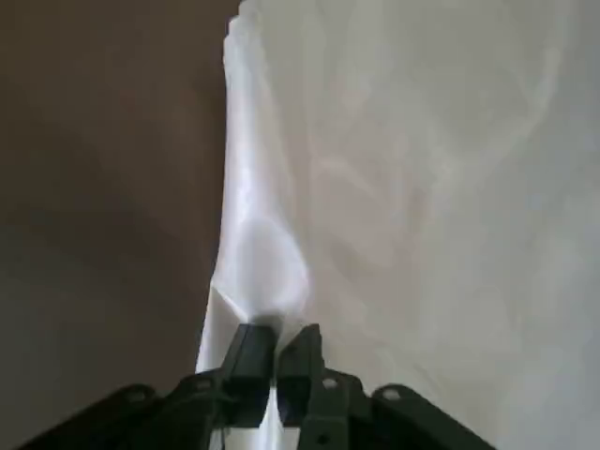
What's the distance to the surface at column 77, row 82 from the camera position, in centimetres? Digits only.
14.4
Please report the distance between the lens and the surface at column 190, row 39. In centimetres, please. Digits only.
15.1
How far is the surface at column 161, row 19 from me, looking through this camera, in centimetres? Digits only.
14.7
Identify the one closer to the camera: the surface at column 11, row 187 or the surface at column 424, row 78.
surface at column 11, row 187
